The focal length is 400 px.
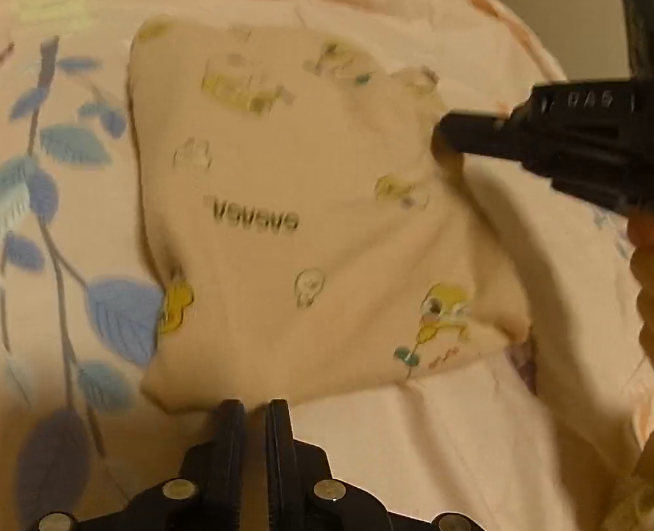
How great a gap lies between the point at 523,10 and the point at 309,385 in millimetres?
1522

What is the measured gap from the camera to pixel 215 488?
0.07 metres

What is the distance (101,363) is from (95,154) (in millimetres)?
103

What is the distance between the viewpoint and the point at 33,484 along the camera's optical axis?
0.261 feet

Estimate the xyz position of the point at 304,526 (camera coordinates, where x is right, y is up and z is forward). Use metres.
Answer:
(-0.003, -0.048, 0.064)

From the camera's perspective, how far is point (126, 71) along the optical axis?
0.668 feet

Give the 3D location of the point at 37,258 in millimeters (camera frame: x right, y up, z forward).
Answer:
(-104, 5, 119)

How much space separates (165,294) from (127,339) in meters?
0.02

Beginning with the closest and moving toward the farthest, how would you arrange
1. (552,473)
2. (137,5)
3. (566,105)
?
(566,105)
(552,473)
(137,5)

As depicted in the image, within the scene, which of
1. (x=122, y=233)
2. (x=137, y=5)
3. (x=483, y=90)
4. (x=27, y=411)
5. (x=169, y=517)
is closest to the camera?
(x=169, y=517)

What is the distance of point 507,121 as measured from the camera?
150 millimetres

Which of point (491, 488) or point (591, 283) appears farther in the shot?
point (591, 283)

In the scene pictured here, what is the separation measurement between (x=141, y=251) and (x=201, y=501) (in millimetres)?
101

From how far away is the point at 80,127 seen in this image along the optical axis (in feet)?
0.54

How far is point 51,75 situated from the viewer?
180 mm

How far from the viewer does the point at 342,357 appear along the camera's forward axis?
0.462 feet

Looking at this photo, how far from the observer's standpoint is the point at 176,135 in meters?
0.16

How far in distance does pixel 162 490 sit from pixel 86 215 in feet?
0.38

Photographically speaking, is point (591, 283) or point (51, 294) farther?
point (591, 283)

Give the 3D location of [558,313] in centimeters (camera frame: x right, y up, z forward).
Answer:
(15.7, -2.7, 23.9)

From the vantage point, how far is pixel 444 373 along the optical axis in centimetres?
16.5

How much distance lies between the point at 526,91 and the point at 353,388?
0.56 meters

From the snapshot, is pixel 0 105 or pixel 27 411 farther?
pixel 0 105
